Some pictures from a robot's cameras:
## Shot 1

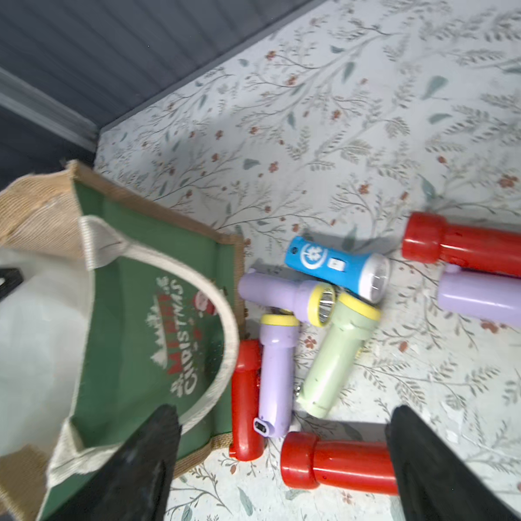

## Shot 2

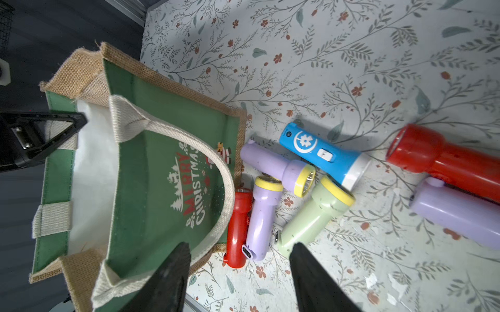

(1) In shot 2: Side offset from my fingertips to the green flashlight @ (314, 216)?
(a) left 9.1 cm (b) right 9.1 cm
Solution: (b) right 9.1 cm
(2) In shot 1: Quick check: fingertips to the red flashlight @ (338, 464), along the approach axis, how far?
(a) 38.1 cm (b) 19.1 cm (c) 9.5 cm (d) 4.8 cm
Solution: (c) 9.5 cm
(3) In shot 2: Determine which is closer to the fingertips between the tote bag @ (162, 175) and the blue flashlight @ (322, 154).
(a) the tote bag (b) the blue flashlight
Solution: (a) the tote bag
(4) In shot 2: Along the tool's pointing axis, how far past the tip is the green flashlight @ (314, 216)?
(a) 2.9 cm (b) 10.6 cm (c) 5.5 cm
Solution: (b) 10.6 cm
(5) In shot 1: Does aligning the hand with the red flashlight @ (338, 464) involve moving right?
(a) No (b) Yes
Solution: (b) Yes
